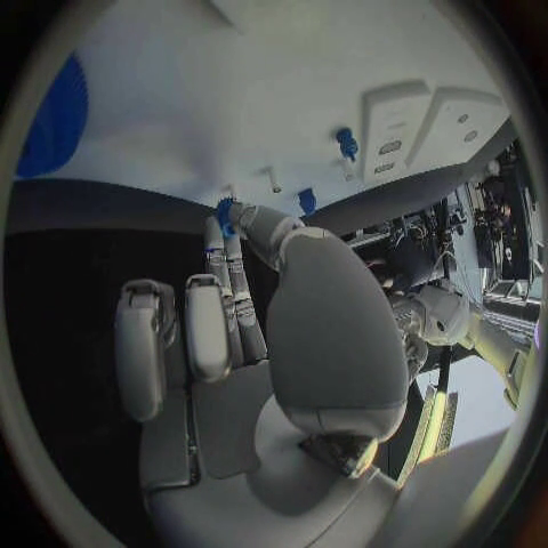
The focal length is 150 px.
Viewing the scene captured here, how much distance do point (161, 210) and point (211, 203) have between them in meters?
0.061

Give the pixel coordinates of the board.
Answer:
(228,93)

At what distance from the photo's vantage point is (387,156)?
113 mm

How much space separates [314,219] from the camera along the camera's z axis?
0.302 m

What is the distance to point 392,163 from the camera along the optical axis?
124 millimetres

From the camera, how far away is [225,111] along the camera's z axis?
6.5 cm

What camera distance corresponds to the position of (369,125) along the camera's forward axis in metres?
0.078

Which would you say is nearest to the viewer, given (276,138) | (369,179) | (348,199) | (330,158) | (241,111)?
(241,111)

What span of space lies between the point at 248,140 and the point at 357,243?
1574mm

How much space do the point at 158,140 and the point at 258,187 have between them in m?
0.104

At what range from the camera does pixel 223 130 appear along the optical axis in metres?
0.077

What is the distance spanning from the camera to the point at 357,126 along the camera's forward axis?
0.087 m

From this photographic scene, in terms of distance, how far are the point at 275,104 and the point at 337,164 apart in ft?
0.318

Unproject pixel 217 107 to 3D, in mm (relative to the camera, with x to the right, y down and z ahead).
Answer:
(-28, -71, 61)

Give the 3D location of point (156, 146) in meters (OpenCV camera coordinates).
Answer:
(-0.069, -0.063, 0.067)

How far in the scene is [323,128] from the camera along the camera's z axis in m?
0.090

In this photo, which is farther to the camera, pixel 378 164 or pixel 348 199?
pixel 348 199

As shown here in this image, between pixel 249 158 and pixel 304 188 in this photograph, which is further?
pixel 304 188
